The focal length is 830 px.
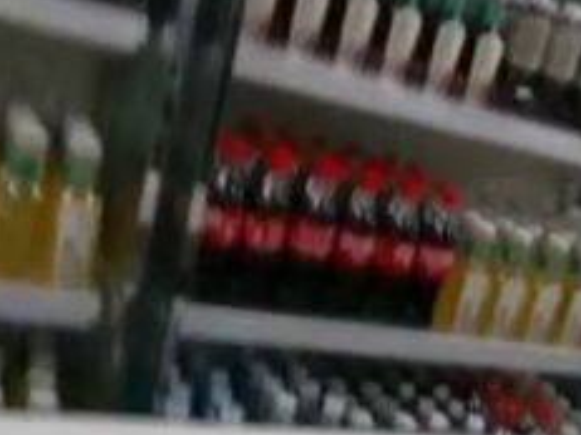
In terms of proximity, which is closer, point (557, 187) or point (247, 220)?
point (247, 220)

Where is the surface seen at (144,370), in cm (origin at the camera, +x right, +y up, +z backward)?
(-18.0, -19.3, -103.7)

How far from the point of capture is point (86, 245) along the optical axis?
108.6 centimetres

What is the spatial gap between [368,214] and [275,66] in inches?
10.35

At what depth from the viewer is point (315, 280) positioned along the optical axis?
1.222 metres

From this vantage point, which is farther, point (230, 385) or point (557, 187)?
point (557, 187)

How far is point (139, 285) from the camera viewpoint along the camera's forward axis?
101.0 centimetres

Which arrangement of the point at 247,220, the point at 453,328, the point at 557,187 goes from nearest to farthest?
the point at 247,220 < the point at 453,328 < the point at 557,187

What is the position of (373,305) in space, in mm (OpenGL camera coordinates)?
(129, -137, -1264)

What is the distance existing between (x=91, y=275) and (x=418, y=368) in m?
0.697

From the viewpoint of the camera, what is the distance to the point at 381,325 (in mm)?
1256

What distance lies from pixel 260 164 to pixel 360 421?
0.429 m

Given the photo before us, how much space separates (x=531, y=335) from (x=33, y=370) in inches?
31.15

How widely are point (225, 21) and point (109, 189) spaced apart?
10.78 inches

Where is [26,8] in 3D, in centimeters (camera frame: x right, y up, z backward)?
(-30.1, 23.7, -100.5)

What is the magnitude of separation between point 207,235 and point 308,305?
19.3cm

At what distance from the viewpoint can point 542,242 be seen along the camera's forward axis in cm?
135.2

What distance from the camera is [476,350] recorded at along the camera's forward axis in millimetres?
1301

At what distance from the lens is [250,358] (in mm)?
1373

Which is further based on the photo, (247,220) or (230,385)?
(230,385)

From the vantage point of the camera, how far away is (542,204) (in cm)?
171.1

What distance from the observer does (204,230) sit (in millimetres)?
1135

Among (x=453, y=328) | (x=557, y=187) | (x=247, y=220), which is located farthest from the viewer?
(x=557, y=187)
